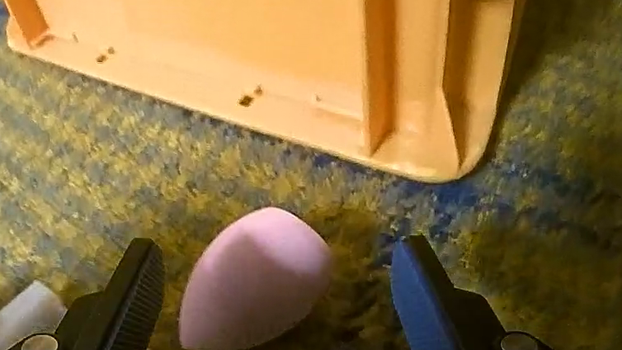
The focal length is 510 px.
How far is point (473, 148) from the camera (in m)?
0.179
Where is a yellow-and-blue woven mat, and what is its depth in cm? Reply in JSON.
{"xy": [20, 140], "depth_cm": 24.3}
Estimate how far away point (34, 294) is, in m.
0.162
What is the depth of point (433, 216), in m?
0.178
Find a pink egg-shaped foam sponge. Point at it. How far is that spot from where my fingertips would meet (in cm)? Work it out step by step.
Where the fingertips would meet: pixel (281, 252), depth ≈ 12.9 cm
Pink egg-shaped foam sponge: pixel (255, 296), depth ≈ 14.1 cm
Forward = object depth − fingertip depth = 14.1 − 12.9 = 1.2 cm
Right of the fingertips ≈ -0.7 cm
Down from the fingertips ≈ 1.7 cm
Straight-line distance = √(forward² + right² + down²) = √(1.2² + (-0.7)² + 1.7²) = 2.2 cm
